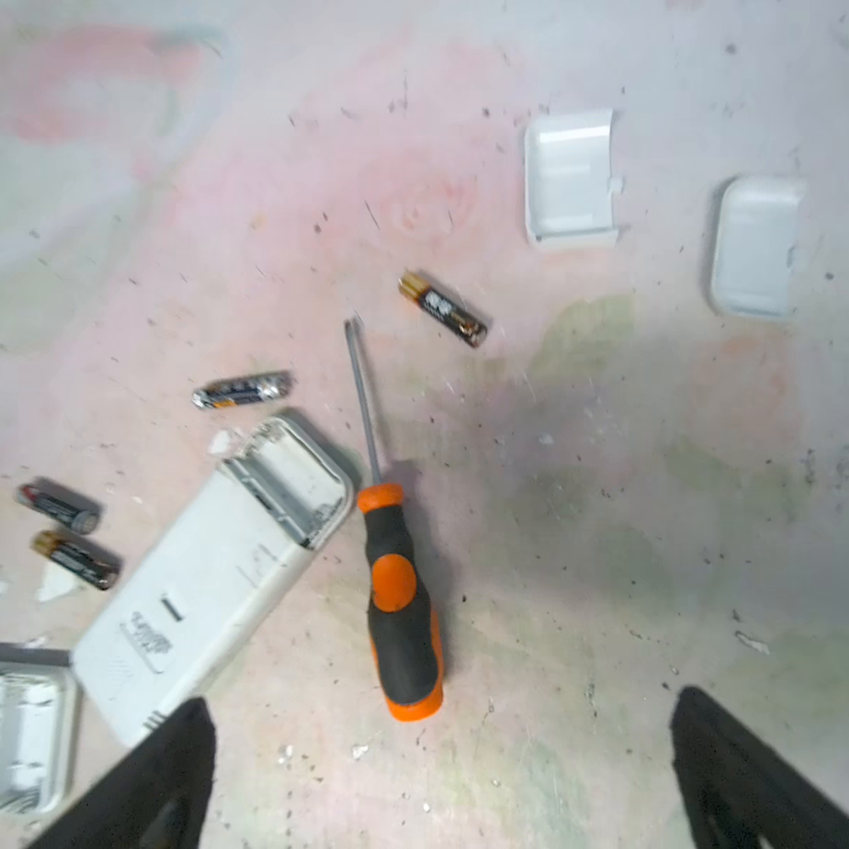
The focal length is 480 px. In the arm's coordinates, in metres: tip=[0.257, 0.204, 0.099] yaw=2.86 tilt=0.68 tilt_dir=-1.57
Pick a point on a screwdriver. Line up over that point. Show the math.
Screwdriver: at (404, 620)
Going straight down, the gripper lands at: (486, 629)
Error right in the image ~ -0.026 m
Error up in the image ~ 0.006 m
Image right, in the arm's axes = (cos(yaw), sin(yaw)) = (cos(2.86), sin(2.86)) = (-0.961, 0.278)
Image up, in the arm's axes = (-sin(yaw), cos(yaw)) = (-0.278, -0.961)
Move = error right * image right + error up * image up = -0.026 * (-0.961, 0.278) + 0.006 * (-0.278, -0.961) = (0.023, -0.013) m
New position = tip + move = (0.257, 0.204) + (0.023, -0.013) = (0.280, 0.191) m
Distance to move = sqrt(0.023**2 + (-0.013)**2) = 0.026 m
Already lined up (within 0.02 m)? 0.026 >= 0.02, so no
